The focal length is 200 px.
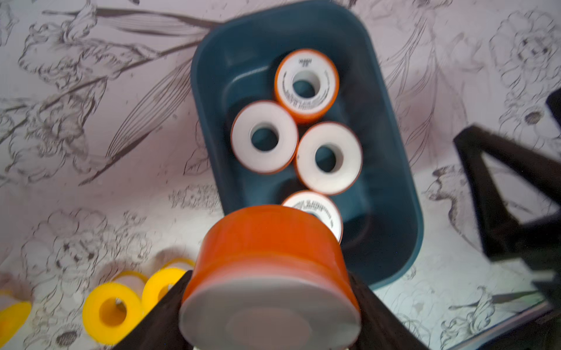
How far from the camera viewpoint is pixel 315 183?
0.663 ft

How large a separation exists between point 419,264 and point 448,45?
10.15 inches

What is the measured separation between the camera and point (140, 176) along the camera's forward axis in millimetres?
224

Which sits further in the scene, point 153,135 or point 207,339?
point 153,135

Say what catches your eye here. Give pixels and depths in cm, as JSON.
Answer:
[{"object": "box", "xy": [264, 136], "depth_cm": 22.7}, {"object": "held roll", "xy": [267, 248], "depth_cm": 6.1}]

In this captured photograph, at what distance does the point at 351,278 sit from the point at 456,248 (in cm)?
25.9

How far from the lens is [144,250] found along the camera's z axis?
0.221 m

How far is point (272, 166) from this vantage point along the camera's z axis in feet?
0.655

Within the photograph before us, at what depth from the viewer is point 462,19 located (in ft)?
0.818

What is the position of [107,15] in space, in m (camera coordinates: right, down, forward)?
(-0.190, -0.171, 0.229)

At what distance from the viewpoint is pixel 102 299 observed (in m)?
0.196

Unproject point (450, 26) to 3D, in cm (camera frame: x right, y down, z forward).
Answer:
(22.7, -17.2, 24.8)

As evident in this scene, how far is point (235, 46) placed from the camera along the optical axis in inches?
7.50

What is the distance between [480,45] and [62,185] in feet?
1.727

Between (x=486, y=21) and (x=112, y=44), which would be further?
(x=486, y=21)

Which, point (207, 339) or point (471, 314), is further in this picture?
point (471, 314)

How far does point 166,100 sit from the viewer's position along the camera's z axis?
0.750 feet

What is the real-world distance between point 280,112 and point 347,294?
0.171 meters
